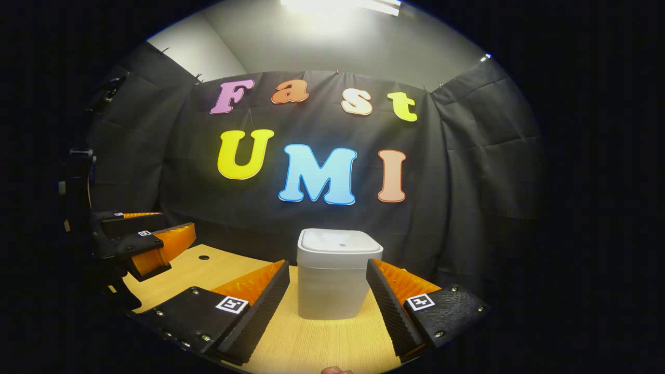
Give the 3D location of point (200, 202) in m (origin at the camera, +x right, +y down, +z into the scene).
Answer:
(-0.698, 0.072, 0.691)

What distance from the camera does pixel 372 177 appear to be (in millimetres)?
805

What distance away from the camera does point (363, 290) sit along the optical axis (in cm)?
33.3

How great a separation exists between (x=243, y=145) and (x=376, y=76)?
1.040 m

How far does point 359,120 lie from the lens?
833mm

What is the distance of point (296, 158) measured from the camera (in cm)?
76.7

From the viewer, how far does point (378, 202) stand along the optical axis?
801 millimetres

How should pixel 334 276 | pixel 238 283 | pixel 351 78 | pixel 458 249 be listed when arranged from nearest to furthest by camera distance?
pixel 238 283 < pixel 334 276 < pixel 458 249 < pixel 351 78

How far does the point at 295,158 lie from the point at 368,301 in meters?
0.767

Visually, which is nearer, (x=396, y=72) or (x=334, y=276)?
(x=334, y=276)

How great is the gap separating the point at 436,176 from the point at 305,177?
0.720 metres

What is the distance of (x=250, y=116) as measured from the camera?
2.503 feet

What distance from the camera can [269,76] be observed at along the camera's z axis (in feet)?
2.607

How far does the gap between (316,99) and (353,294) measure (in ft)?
3.353

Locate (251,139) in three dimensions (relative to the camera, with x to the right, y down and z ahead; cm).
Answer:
(-41.2, -30.5, 75.6)

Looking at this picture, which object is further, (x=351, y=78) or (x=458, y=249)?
(x=351, y=78)

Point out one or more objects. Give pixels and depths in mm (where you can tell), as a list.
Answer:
- wooden table (306, 343)
- white desktop garbage bin (335, 275): 317 mm

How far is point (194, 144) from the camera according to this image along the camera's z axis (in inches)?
27.17
